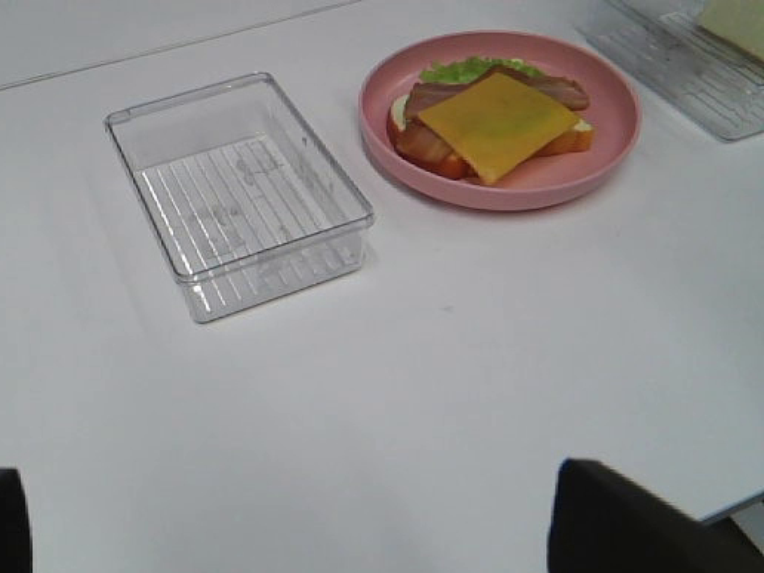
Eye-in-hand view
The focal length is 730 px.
| the sandwich depth (from camera) (metres) | 0.54 |
| the tray depth (from camera) (metres) | 0.55 |
| the tray measured width (metres) | 0.14 |
